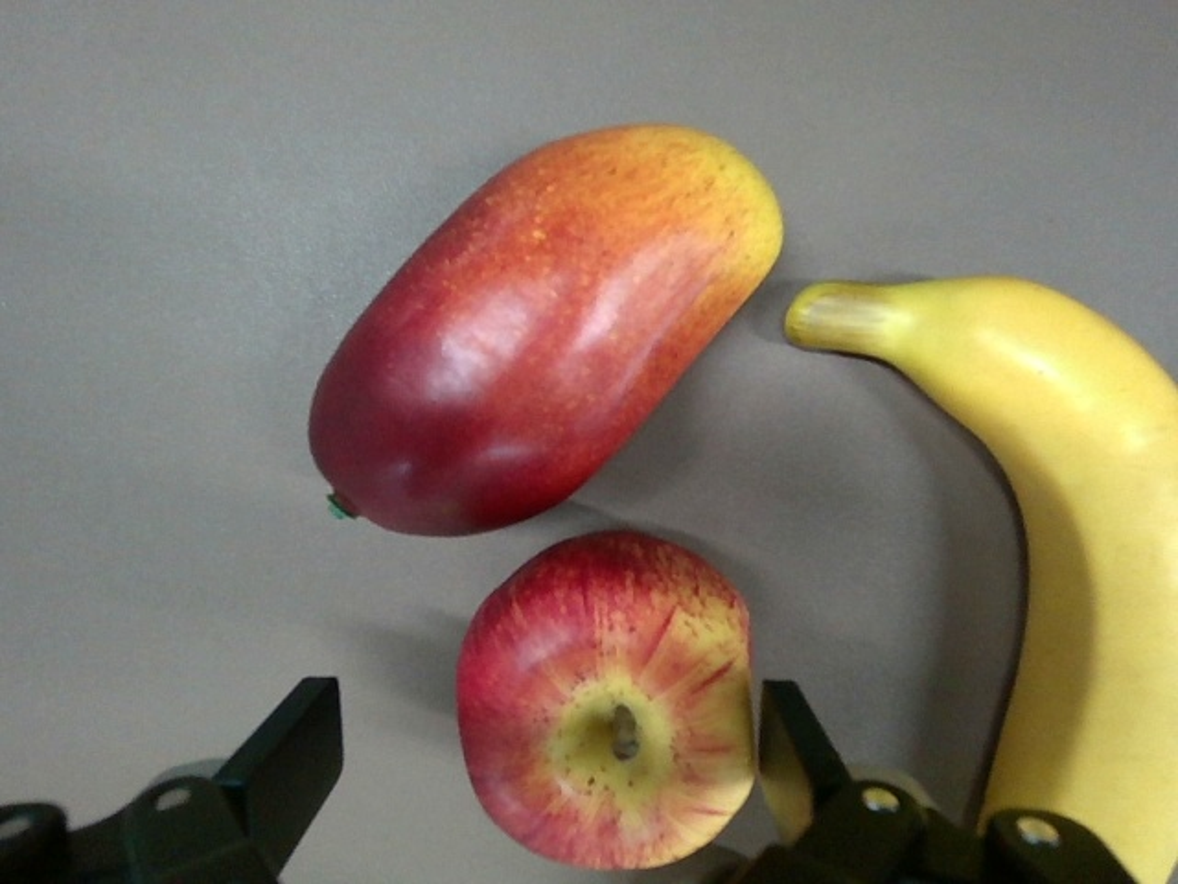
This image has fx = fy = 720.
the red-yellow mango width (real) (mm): 61
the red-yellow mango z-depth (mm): 145
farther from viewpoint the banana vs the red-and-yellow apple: banana
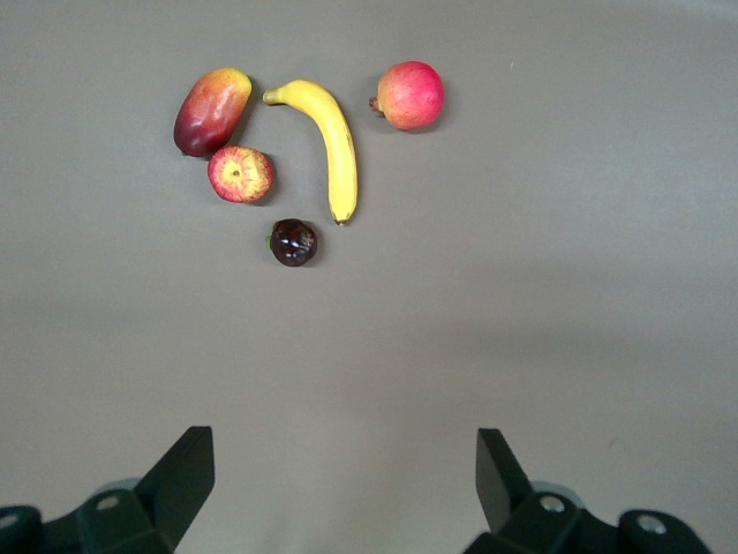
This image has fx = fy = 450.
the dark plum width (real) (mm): 61
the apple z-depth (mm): 531
